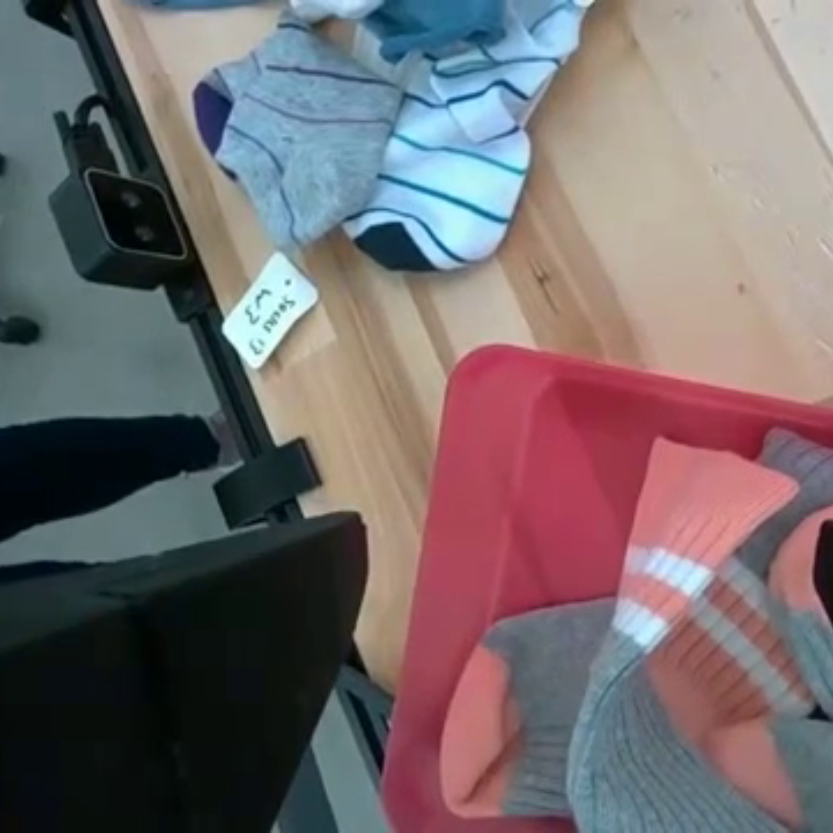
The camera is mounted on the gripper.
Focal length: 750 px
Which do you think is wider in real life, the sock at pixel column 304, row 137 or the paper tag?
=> The sock
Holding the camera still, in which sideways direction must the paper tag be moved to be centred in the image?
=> Right
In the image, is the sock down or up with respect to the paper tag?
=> Up
